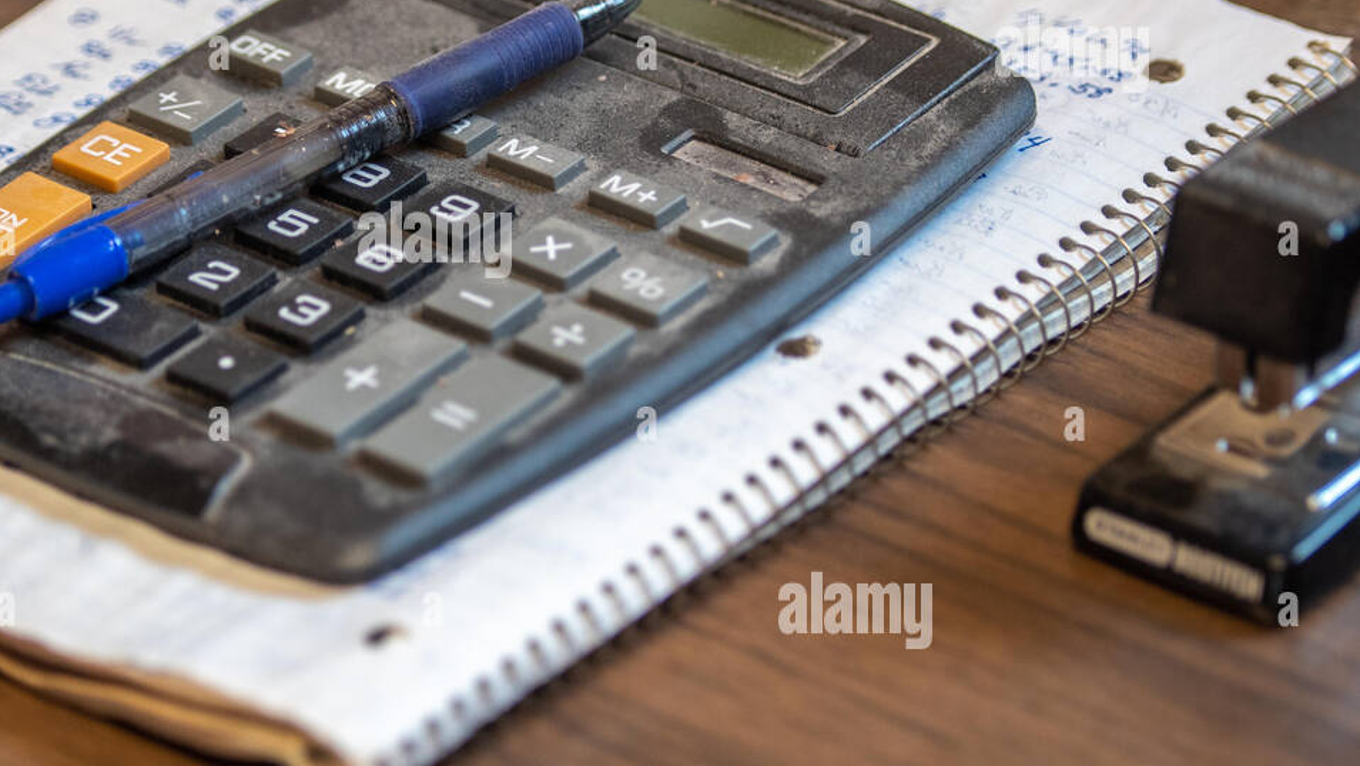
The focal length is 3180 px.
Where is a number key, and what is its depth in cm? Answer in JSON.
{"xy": [304, 315], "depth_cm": 53.0}
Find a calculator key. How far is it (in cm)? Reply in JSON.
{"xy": [459, 420], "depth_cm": 50.7}
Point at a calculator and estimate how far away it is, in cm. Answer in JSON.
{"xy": [398, 321], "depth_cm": 52.9}
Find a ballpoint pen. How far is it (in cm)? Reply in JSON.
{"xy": [298, 156], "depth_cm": 56.1}
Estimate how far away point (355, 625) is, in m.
0.490
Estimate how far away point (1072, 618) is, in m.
0.511
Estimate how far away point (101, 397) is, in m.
0.524
